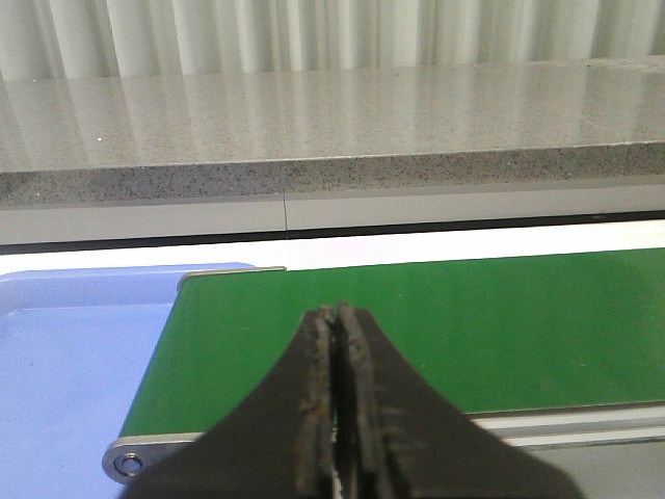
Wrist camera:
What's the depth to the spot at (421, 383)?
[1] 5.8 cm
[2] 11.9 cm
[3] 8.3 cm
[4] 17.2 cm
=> [3]
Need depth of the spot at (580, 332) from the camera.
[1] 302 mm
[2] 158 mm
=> [1]
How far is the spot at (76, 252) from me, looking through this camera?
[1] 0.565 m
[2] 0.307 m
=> [1]
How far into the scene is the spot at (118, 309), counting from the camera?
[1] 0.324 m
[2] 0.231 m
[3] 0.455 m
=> [3]
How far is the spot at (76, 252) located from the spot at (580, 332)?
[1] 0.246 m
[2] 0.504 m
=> [2]
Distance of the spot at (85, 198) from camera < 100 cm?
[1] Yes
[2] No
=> [1]
